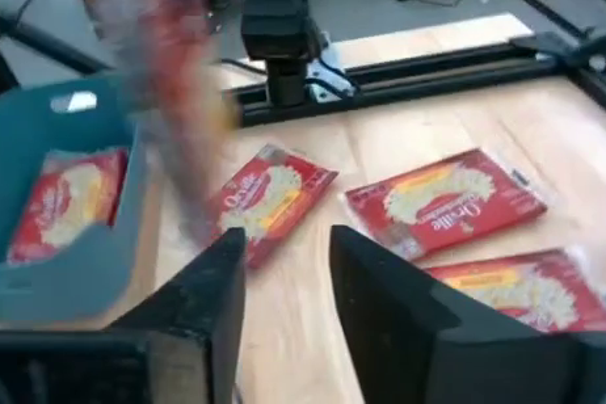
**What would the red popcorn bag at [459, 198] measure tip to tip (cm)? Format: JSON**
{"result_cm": 17}

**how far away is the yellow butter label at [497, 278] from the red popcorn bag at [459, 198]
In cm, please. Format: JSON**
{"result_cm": 9}

